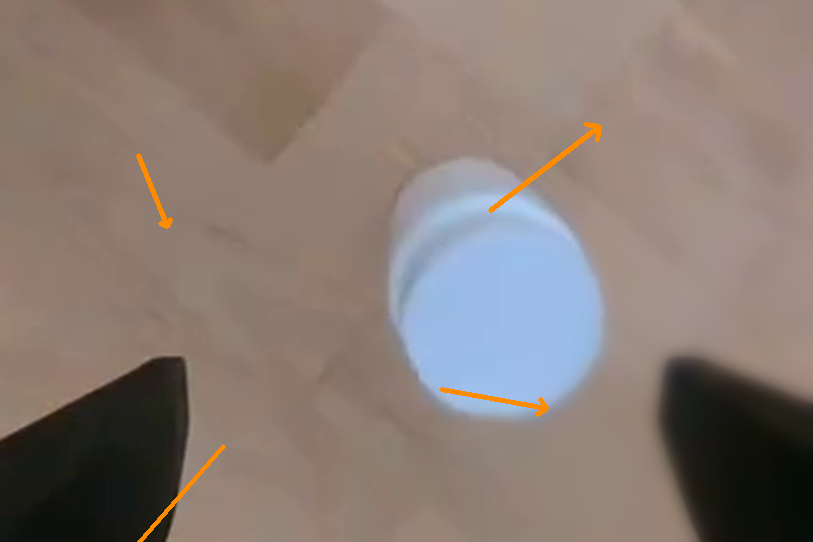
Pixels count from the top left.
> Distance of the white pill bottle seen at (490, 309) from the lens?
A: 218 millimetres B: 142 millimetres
B
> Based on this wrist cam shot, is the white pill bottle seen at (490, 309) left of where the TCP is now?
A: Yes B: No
B
